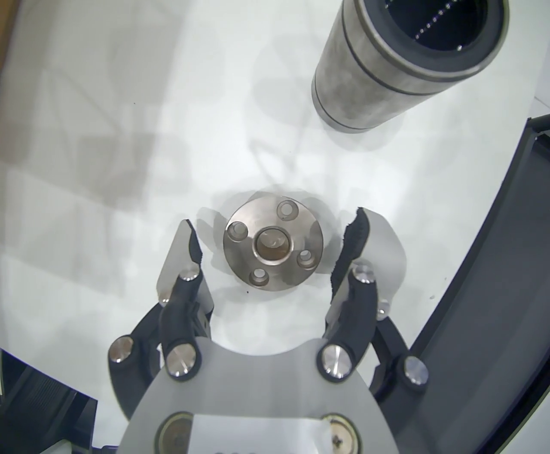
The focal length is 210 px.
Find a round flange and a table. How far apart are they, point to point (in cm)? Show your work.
Round flange: at (272, 246), depth: about 11.3 cm
Table: at (106, 129), depth: about 12.7 cm
Gap across the image: about 12.9 cm
Depth gap = 12.7 - 11.3 = 1.4 cm
Total distance = sqrt(gap across the image^2 + depth gap^2) = sqrt(12.9^2 + 1.4^2) = 13.0 cm
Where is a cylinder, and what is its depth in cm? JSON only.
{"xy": [379, 69], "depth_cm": 6.1}
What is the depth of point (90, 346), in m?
0.159
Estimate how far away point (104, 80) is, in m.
0.121
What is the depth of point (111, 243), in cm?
14.1
